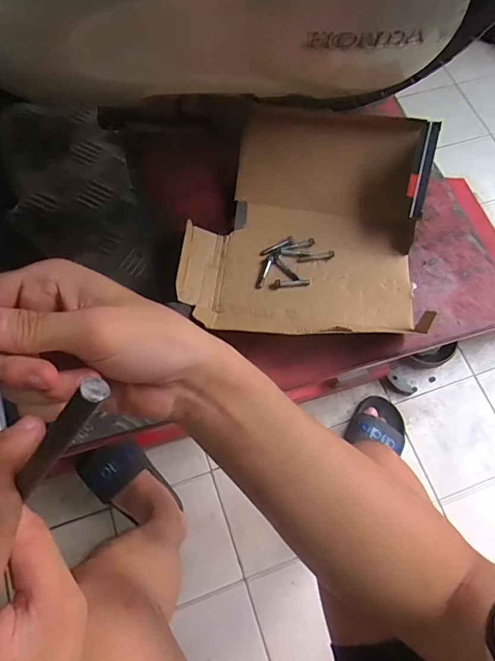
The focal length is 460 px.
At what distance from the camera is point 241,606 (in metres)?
0.80

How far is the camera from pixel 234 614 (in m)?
0.79

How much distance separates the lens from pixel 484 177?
1198 millimetres

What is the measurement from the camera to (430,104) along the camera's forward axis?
124.0 cm

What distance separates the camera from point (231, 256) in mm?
533

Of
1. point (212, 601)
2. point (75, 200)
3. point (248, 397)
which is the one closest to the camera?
point (248, 397)

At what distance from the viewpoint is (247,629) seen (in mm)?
784

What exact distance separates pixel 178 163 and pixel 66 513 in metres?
0.68

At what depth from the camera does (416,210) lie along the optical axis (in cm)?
50.5

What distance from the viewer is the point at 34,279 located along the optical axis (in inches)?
8.85

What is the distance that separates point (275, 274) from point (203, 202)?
0.13 metres

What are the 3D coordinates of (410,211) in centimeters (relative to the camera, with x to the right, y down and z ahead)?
(18.0, -13.2, 50.8)

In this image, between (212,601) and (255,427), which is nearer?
(255,427)

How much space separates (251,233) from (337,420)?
1.738 ft

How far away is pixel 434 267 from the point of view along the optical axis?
53.6 cm

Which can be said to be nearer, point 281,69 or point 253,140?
point 281,69

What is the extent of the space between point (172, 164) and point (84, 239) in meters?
0.14

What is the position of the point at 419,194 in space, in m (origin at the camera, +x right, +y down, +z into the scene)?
(0.187, -0.148, 0.500)

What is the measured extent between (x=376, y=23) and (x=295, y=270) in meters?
0.27

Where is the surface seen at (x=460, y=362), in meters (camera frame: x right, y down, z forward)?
(0.448, 0.067, 0.969)

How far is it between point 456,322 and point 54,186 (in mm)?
508

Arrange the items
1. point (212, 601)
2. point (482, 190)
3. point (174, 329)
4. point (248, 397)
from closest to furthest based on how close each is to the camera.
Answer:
point (174, 329)
point (248, 397)
point (212, 601)
point (482, 190)

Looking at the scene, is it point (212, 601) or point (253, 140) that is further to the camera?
point (212, 601)
